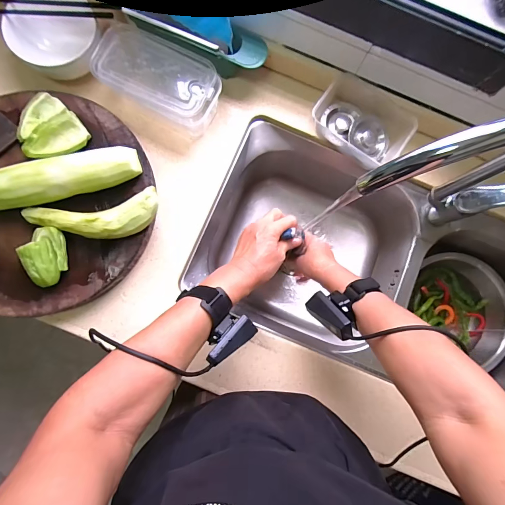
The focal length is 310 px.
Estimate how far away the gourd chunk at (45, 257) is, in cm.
47.1
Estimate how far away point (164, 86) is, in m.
0.50
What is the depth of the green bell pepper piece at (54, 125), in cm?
49.7
